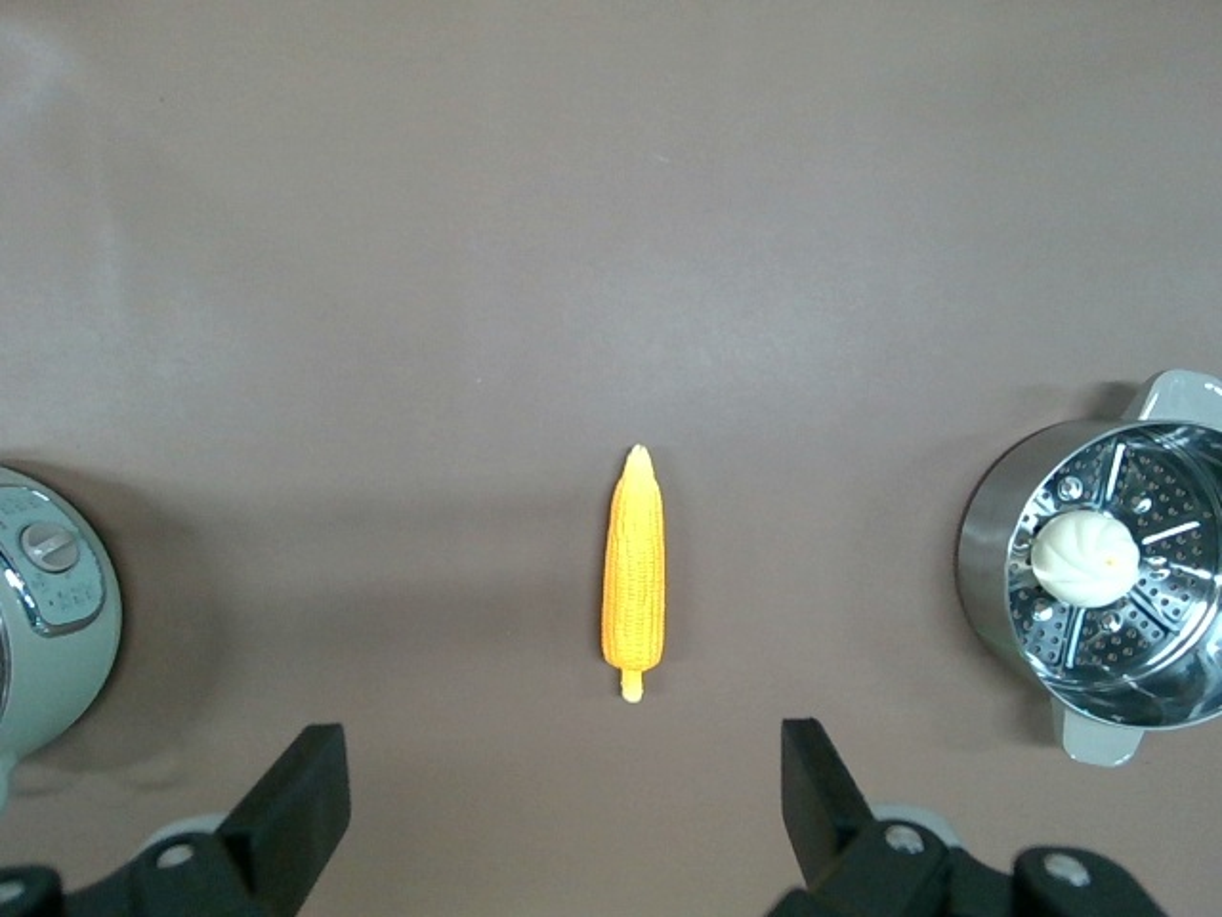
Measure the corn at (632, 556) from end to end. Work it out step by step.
Physical span ≈ 21.2 cm
Opposite edges: (632, 449), (632, 702)
Span in the image = 702 − 449 = 253 px
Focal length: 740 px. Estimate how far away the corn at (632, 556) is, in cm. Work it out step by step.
Distance from the camera = focal length × physical span ÷ span in the image = 740 × 21.2 ÷ 253 = 62.0 cm
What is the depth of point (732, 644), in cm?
62.6
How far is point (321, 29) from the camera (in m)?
0.58
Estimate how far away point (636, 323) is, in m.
0.60
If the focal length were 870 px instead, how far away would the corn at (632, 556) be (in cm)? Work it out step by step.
Distance from the camera = focal length × physical span ÷ span in the image = 870 × 21.2 ÷ 253 = 72.9 cm
